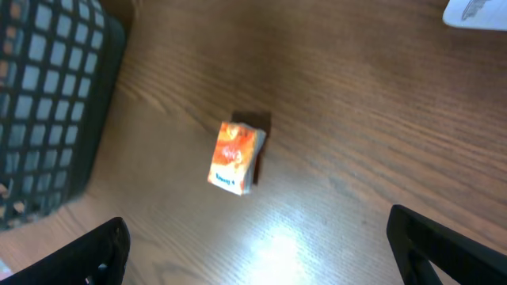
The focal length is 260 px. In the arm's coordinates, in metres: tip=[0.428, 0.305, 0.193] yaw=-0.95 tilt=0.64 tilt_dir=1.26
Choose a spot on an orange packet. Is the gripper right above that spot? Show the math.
Orange packet: at (240, 141)
Spot straight below the gripper: (327, 187)
Gap right in the image ~ -0.086 m
Gap up in the image ~ 0.049 m
Image right, in the arm's axes = (cos(yaw), sin(yaw)) = (cos(-0.95), sin(-0.95)) = (0.582, -0.813)
Image up, in the arm's axes = (-sin(yaw), cos(yaw)) = (0.813, 0.582)
Move = gap right * image right + gap up * image up = -0.086 * (0.582, -0.813) + 0.049 * (0.813, 0.582) = (-0.010, 0.098) m
Target = tip + move = (0.428, 0.305) + (-0.010, 0.098) = (0.418, 0.403) m
Length of the move = sqrt((-0.010)**2 + 0.098**2) = 0.099 m
Lined up (within 0.02 m)? 0.099 >= 0.02, so no
